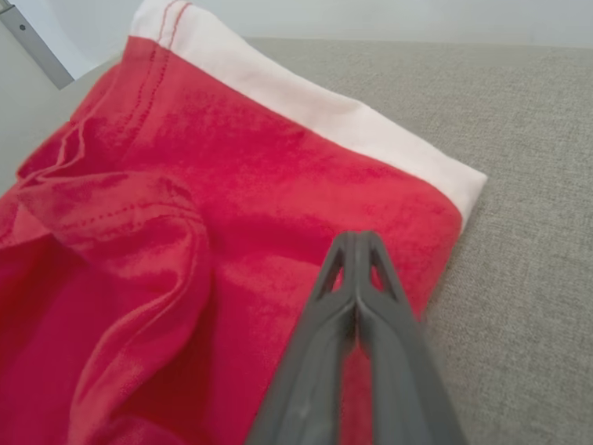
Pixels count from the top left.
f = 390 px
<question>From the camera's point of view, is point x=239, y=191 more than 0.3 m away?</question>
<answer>no</answer>
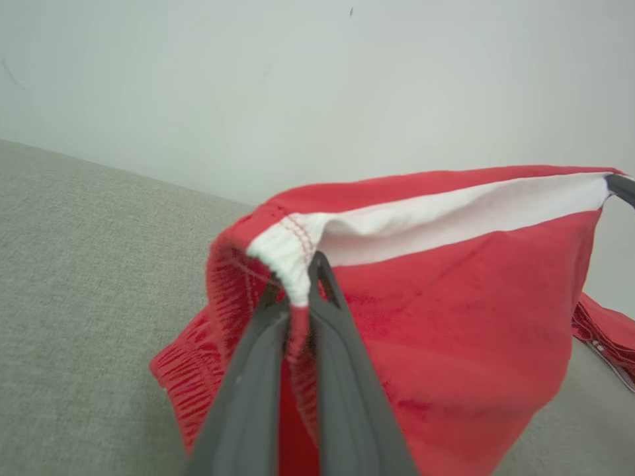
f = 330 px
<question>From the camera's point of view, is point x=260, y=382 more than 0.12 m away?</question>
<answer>no</answer>
